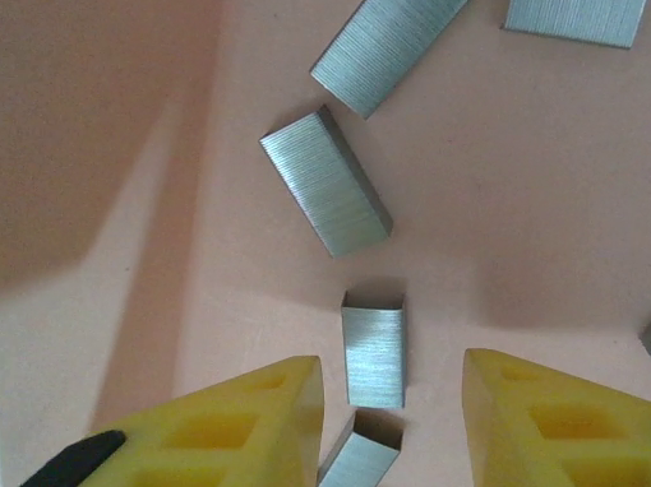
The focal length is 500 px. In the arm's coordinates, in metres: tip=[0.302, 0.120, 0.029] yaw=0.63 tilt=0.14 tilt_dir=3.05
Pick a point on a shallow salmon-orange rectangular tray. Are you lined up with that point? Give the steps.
Shallow salmon-orange rectangular tray: pixel (590, 200)
Going straight down, the gripper lands at: (396, 344)
Error right in the picture ~ 0.036 m
Error up in the picture ~ 0.031 m
Picture right, in the arm's axes = (cos(yaw), sin(yaw)) = (cos(0.63), sin(0.63)) = (0.808, 0.589)
Picture up, in the arm's axes = (-sin(yaw), cos(yaw)) = (-0.589, 0.808)
Move = error right * picture right + error up * picture up = 0.036 * (0.808, 0.589) + 0.031 * (-0.589, 0.808) = (0.011, 0.046) m
Target = tip + move = (0.302, 0.120) + (0.011, 0.046) = (0.313, 0.166) m
Length of the move = sqrt(0.011**2 + 0.046**2) = 0.047 m
Lined up (within 0.02 m)? 0.047 >= 0.02, so no
